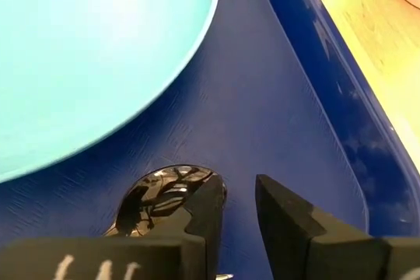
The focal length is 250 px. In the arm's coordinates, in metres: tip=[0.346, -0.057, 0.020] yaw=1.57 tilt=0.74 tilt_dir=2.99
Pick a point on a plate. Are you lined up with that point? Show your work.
Plate: at (65, 71)
Spot straight below the gripper: (227, 193)
Error right in the image ~ -0.091 m
Error up in the image ~ 0.064 m
Image right, in the arm's axes = (cos(yaw), sin(yaw)) = (cos(1.57), sin(1.57)) = (0.001, 1.000)
Image up, in the arm's axes = (-sin(yaw), cos(yaw)) = (-1.000, 0.001)
Move = error right * image right + error up * image up = -0.091 * (0.001, 1.000) + 0.064 * (-1.000, 0.001) = (-0.064, -0.091) m
Goal = tip + move = (0.346, -0.057) + (-0.064, -0.091) = (0.282, -0.148) m
Distance to move = sqrt((-0.064)**2 + (-0.091)**2) = 0.111 m
Lined up (within 0.02 m)? 0.111 >= 0.02, so no
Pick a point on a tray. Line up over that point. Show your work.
Tray: at (329, 102)
Spot straight below the gripper: (227, 193)
Error right in the image ~ 0.065 m
Error up in the image ~ 0.057 m
Image right, in the arm's axes = (cos(yaw), sin(yaw)) = (cos(1.57), sin(1.57)) = (0.001, 1.000)
Image up, in the arm's axes = (-sin(yaw), cos(yaw)) = (-1.000, 0.001)
Move = error right * image right + error up * image up = 0.065 * (0.001, 1.000) + 0.057 * (-1.000, 0.001) = (-0.057, 0.065) m
Goal = tip + move = (0.346, -0.057) + (-0.057, 0.065) = (0.289, 0.008) m
Distance to move = sqrt((-0.057)**2 + 0.065**2) = 0.086 m
Already lined up (within 0.02 m)? 0.086 >= 0.02, so no
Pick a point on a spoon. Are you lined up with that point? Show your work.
Spoon: at (167, 197)
Spot straight below the gripper: (227, 193)
Error right in the image ~ -0.031 m
Error up in the image ~ -0.004 m
Image right, in the arm's axes = (cos(yaw), sin(yaw)) = (cos(1.57), sin(1.57)) = (0.001, 1.000)
Image up, in the arm's axes = (-sin(yaw), cos(yaw)) = (-1.000, 0.001)
Move = error right * image right + error up * image up = -0.031 * (0.001, 1.000) + (-0.004) * (-1.000, 0.001) = (0.004, -0.031) m
Goal = tip + move = (0.346, -0.057) + (0.004, -0.031) = (0.350, -0.088) m
Distance to move = sqrt(0.004**2 + (-0.031)**2) = 0.031 m
Lined up (within 0.02 m)? 0.031 >= 0.02, so no
